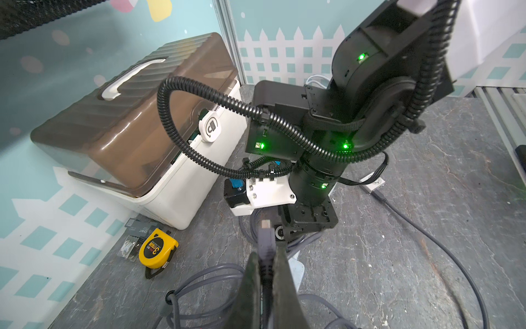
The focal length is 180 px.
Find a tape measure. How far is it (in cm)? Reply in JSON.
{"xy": [159, 246], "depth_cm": 33.2}
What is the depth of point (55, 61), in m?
0.296
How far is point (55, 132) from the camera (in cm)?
25.0
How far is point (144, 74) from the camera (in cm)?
32.3
